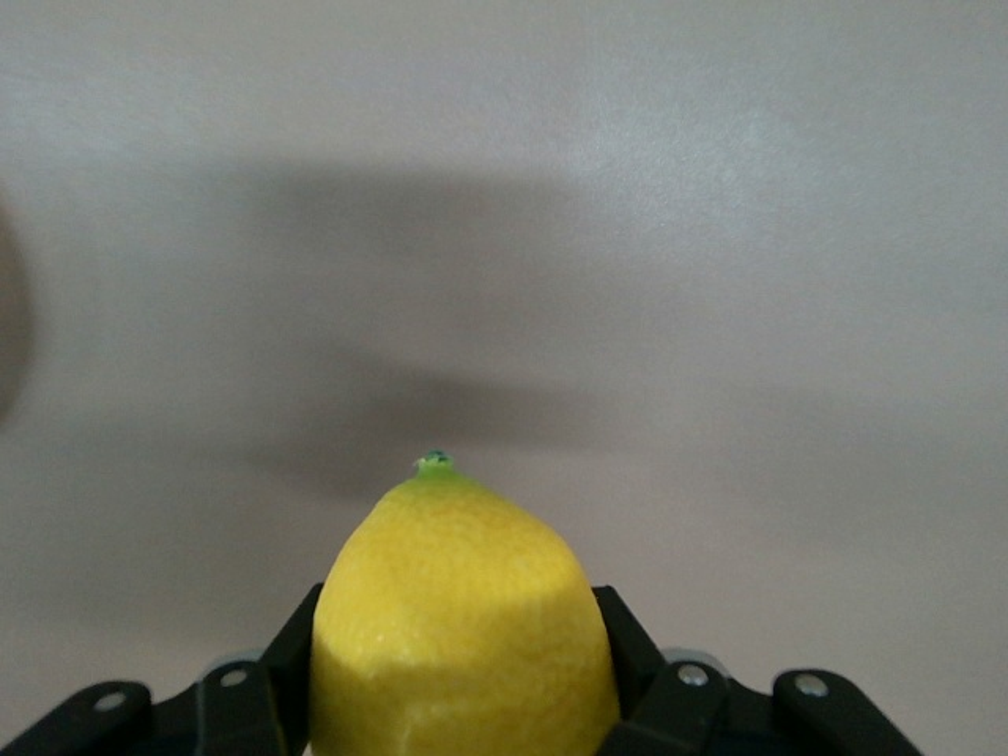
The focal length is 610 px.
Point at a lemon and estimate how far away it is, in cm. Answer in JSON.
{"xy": [460, 644], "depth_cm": 10.9}
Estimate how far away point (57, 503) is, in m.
0.325
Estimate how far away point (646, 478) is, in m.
0.301
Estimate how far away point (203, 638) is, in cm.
34.4
